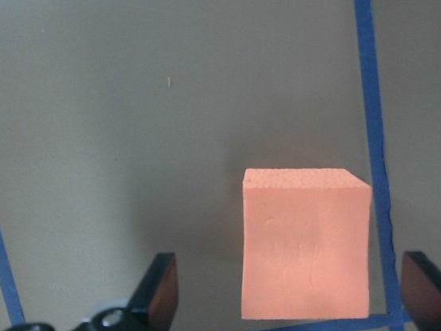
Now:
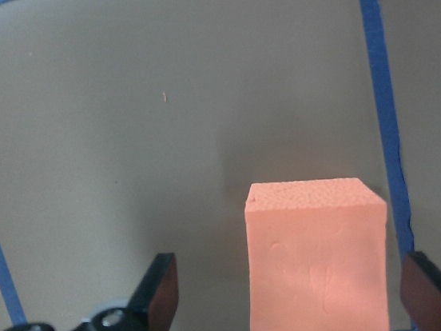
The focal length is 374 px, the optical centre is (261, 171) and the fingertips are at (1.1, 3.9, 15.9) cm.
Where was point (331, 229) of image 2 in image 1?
[320, 209]
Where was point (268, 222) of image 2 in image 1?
[264, 199]
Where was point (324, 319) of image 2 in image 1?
[311, 292]
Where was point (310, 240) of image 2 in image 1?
[301, 217]
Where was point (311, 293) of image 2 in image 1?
[299, 267]
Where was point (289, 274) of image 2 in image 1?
[280, 249]
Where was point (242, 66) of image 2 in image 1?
[243, 59]
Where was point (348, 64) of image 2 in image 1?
[341, 65]
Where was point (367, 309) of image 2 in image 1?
[350, 284]
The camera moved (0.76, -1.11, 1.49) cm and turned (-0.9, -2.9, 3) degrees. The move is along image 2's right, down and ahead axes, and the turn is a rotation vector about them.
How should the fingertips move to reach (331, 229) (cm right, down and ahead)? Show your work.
Match in image 1: (320, 209)
Lens distortion: small
Corrected for the turn = (320, 209) rotated by (0.9, 2.9, -3) degrees = (341, 200)
Parallax in y = 200 - 229 = -29 px
Pixels from centre = 200 - 171 = 29 px
Depth = (focal length × move down - pixels from centre × move ahead) / parallax = (374 × (-1.11) - 29 × 1.49) / (-29) = (-415.14 - 43.21) / (-29) = -458.35 / (-29) = 15.8 cm
Right of the camera = (x - centre x) × depth / focal length = (331 - 261) × 15.8 / 374 = 3.0 cm
Down from the camera = (y - centre y) × depth / focal length = (229 - 171) × 15.8 / 374 = 2.5 cm
Offset = (right, down, depth) - fingertips = (3.0, 2.5, 15.8) - (1.1, 3.9, 15.9) = (1.9, -1.4, -0.1) cm
If I closed now, would that point be between the fingertips? maybe
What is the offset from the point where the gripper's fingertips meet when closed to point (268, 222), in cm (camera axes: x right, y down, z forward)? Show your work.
Match in image 1: (264, 199)
Lens distortion: small
Corrected for the turn = (264, 199) rotated by (0.9, 2.9, -3) degrees = (284, 192)
Parallax in y = 192 - 222 = -30 px
Pixels from centre = 192 - 171 = 21 px
Depth = (focal length × move down - pixels from centre × move ahead) / parallax = (374 × (-1.11) - 21 × 1.49) / (-30) = (-415.14 - 31.29) / (-30) = -446.43 / (-30) = 14.9 cm
Right of the camera = (x - centre x) × depth / focal length = (268 - 261) × 14.9 / 374 = 0.3 cm
Down from the camera = (y - centre y) × depth / focal length = (222 - 171) × 14.9 / 374 = 2.0 cm
Offset = (right, down, depth) - fingertips = (0.3, 2.0, 14.9) - (1.1, 3.9, 15.9) = (-0.8, -1.9, -1.0) cm
If I closed now, would that point be between the fingertips? no
